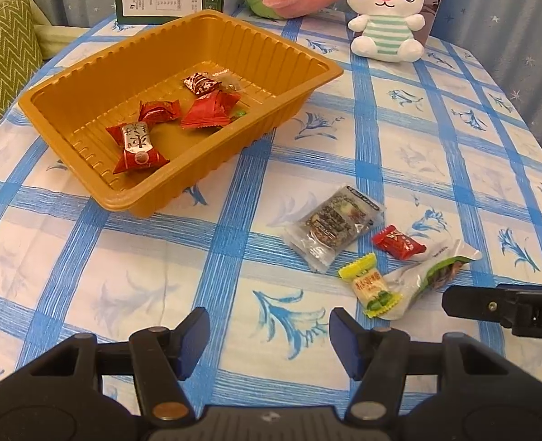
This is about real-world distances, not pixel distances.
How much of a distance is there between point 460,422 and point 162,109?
0.347 metres

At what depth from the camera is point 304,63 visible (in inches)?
13.49

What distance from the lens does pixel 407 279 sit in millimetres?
235

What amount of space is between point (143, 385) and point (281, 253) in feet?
0.661

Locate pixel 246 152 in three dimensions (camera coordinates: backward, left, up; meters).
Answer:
(-0.325, 0.024, 0.066)

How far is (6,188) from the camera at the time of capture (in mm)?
266

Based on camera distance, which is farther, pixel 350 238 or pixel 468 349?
pixel 350 238

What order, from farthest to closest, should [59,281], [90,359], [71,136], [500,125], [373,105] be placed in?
[500,125] → [373,105] → [71,136] → [59,281] → [90,359]

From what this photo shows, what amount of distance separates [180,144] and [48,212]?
0.144 metres

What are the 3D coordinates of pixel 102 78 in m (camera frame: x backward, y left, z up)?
(-0.316, 0.186, 0.158)

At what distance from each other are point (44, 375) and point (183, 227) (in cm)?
20.4

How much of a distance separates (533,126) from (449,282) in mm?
736

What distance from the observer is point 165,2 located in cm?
46.8

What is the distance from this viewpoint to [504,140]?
0.414 m

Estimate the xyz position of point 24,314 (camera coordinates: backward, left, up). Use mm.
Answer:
(-201, 190, -71)

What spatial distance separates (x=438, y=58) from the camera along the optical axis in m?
0.561

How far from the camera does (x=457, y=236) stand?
295 mm

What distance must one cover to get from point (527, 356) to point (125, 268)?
1.168 feet

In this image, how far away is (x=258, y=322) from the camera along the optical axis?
0.228 m

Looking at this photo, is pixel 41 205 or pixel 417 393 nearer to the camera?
pixel 417 393

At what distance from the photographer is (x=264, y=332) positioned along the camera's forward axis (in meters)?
0.224

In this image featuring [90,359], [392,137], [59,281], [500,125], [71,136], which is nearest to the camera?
[90,359]

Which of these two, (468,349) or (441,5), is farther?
(441,5)
